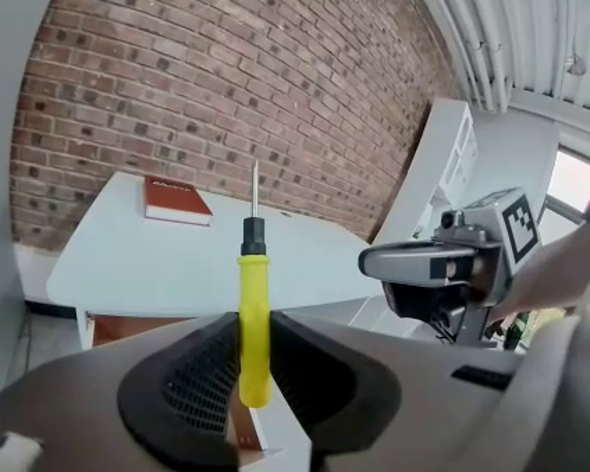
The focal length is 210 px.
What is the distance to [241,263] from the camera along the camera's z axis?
0.12m

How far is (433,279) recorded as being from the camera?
0.579 feet

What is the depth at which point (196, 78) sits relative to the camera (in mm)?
554

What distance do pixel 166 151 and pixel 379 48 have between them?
126.3 centimetres

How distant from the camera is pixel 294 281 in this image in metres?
0.48

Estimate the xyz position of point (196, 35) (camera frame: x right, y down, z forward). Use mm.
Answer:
(-302, -678, 472)

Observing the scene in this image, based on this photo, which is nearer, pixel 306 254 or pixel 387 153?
pixel 306 254

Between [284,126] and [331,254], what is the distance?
0.57 metres

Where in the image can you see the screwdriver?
(253, 316)

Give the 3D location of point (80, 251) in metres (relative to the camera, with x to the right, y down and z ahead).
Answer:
(-0.329, 0.035, 0.226)

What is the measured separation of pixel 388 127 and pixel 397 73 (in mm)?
359

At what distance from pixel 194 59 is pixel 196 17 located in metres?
0.16

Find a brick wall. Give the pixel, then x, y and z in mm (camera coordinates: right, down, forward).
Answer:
(219, 24), at (-230, -739, 489)

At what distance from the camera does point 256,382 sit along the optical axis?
0.11 meters

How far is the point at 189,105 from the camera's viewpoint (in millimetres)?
589

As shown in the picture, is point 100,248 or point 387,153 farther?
point 387,153

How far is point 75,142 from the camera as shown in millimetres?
414

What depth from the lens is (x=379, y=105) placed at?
1120 millimetres

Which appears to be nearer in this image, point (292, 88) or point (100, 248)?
point (100, 248)
